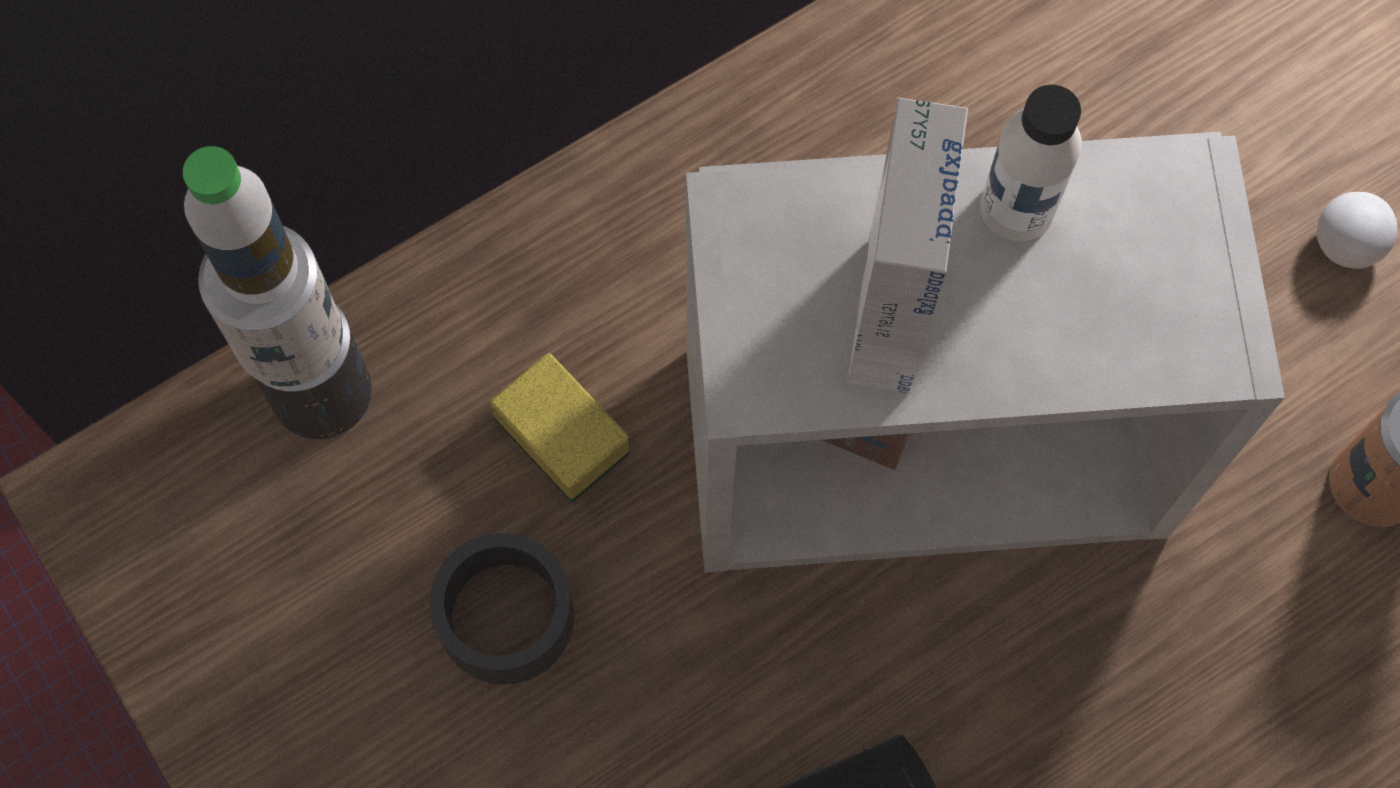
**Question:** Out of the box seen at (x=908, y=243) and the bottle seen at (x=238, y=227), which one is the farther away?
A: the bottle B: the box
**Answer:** A: the bottle

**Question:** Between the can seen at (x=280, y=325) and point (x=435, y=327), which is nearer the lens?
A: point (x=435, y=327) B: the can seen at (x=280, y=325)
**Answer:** B: the can seen at (x=280, y=325)

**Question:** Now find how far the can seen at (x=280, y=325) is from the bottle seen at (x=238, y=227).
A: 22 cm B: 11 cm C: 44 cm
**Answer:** B: 11 cm

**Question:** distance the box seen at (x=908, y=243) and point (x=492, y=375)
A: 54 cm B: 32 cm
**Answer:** A: 54 cm

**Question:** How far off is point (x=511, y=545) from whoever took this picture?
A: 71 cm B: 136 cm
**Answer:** B: 136 cm

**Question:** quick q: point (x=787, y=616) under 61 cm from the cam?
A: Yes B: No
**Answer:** B: No

